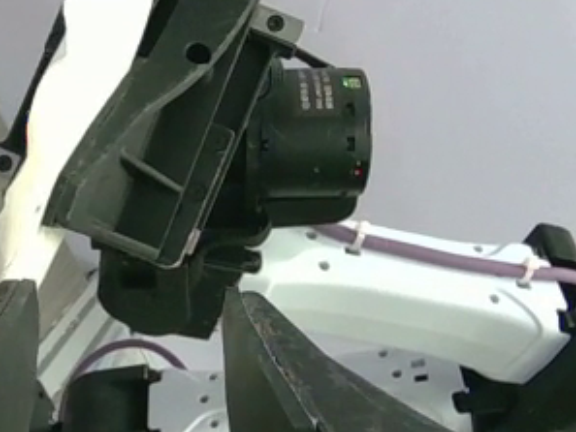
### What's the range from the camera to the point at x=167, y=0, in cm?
about 26.2 cm

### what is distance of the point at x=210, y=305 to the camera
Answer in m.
about 0.404 m

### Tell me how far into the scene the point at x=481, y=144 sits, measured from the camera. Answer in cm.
about 77.8 cm

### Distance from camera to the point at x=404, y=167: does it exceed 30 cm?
yes

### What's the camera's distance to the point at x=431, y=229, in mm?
about 804 mm

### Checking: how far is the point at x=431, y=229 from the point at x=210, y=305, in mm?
about 434 mm

